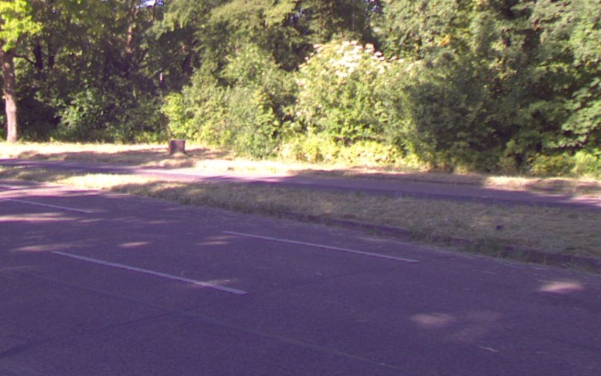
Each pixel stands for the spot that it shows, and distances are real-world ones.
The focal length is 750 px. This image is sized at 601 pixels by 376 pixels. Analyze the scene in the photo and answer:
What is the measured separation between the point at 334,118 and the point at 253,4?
10.0m

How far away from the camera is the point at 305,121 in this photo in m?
24.6

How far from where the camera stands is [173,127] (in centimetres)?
3103

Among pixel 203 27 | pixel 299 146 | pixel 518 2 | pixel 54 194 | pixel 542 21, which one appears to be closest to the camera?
pixel 54 194

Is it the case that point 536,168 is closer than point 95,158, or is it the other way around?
point 536,168

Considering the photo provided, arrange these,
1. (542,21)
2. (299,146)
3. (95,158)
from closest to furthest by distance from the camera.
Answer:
(542,21) → (299,146) → (95,158)

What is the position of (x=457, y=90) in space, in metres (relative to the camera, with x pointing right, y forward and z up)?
(3.66, 18.78, 2.31)

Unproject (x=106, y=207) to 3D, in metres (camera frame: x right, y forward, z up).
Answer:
(-3.64, 13.84, -0.38)

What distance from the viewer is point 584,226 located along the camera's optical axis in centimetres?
1082

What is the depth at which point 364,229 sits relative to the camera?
11808mm

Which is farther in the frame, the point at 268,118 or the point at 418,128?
the point at 268,118

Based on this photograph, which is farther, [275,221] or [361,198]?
[361,198]

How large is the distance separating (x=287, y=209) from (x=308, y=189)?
3432 millimetres

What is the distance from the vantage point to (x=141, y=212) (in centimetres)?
1316

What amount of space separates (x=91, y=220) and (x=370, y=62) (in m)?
15.1

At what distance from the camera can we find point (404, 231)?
11.2 meters

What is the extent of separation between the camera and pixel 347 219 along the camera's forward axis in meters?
12.2

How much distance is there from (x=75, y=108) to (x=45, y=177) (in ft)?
66.9

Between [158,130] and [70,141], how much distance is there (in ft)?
20.4

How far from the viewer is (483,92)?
728 inches

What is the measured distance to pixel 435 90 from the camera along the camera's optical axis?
18637mm

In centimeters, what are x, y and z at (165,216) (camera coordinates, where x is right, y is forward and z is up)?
(-229, 1264, -48)

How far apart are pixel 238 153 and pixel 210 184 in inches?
326
